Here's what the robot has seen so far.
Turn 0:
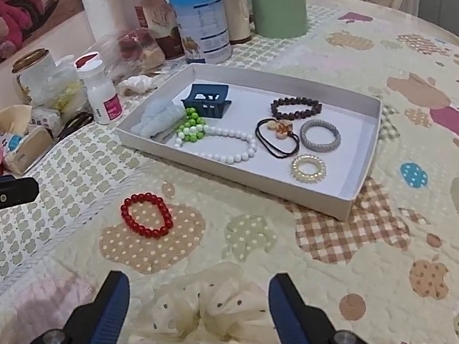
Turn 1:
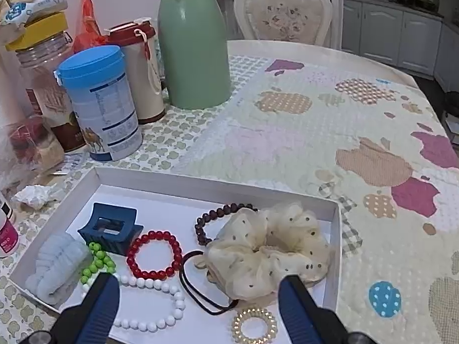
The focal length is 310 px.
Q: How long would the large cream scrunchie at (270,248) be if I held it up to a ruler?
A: Approx. 136 mm
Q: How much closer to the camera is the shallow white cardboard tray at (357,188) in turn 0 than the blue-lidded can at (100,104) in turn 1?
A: 135 mm
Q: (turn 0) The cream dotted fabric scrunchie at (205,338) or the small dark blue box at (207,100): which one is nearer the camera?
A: The cream dotted fabric scrunchie
